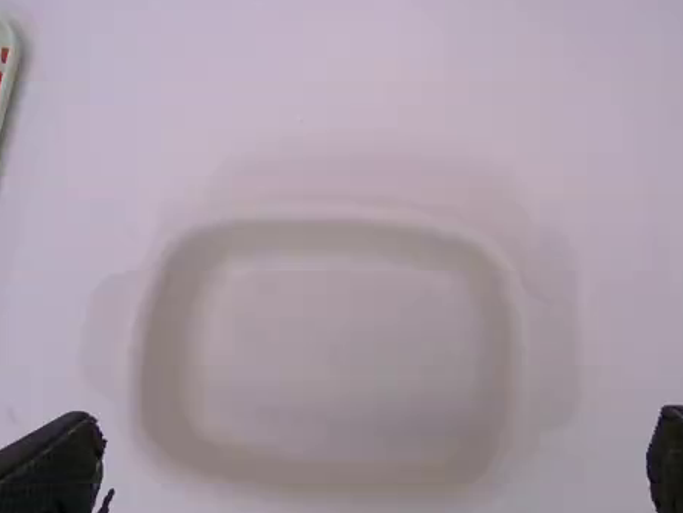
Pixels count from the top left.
In camera coordinates, the dish at pixel column 333, row 349 has a depth of 12.5 inches.
In the real scene, the dish at pixel column 333, row 349 and the point at column 543, row 280 are separated by 4.8 inches, point to point.
Of the point at column 266, row 19 and the point at column 120, row 345, the camera is closer to the point at column 120, row 345.
The point at column 27, row 197 appears at a camera distance of 14.1 inches.
Between the point at column 463, row 268 and the point at column 401, row 55, the one closer to the camera is the point at column 463, row 268.
Of the point at column 543, row 280 and the point at column 82, row 58, the one farther from the camera is the point at column 82, row 58.
